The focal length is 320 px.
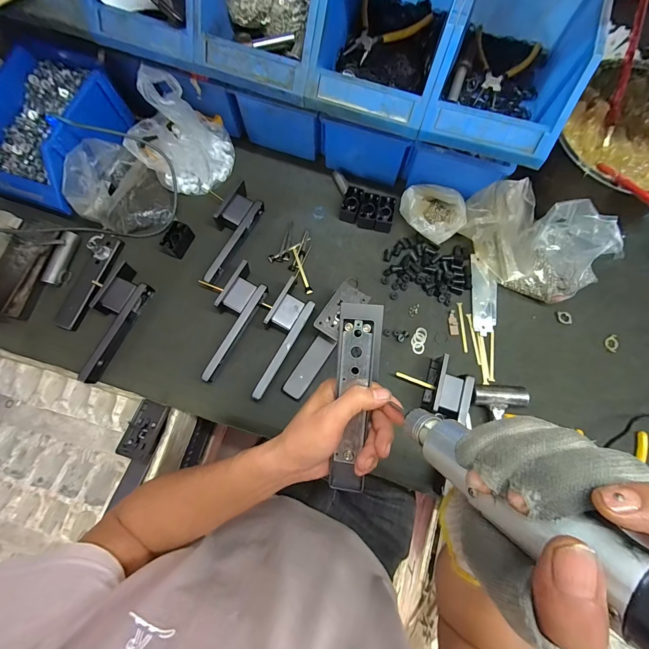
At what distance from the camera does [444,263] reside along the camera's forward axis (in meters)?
0.54

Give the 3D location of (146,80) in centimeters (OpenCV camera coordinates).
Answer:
(-24.4, -33.3, 44.0)

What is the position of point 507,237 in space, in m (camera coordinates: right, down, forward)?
(0.267, -0.127, 0.468)

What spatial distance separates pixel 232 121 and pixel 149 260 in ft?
0.96

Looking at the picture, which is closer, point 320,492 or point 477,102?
point 477,102

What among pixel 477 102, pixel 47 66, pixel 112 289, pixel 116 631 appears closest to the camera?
pixel 116 631

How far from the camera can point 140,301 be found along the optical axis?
1.697ft

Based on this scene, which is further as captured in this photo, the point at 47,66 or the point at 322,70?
the point at 47,66

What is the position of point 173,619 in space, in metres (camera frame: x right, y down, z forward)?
(-0.119, 0.233, 0.254)

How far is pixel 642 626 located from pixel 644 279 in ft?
2.03

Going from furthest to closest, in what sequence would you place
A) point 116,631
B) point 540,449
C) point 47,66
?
point 47,66
point 116,631
point 540,449

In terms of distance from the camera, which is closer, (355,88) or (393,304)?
(355,88)

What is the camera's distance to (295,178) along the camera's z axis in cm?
59.5

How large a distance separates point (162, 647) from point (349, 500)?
1.144ft

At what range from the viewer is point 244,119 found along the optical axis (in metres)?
0.57

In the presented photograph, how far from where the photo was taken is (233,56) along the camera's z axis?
0.41 meters

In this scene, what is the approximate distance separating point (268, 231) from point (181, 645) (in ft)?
1.69

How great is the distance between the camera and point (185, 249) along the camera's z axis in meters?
0.55

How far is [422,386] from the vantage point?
0.49 m

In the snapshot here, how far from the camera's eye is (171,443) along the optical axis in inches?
20.54

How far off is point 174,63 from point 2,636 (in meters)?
0.61

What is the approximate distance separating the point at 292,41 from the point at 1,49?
1.836 feet

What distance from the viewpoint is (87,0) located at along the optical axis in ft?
1.37
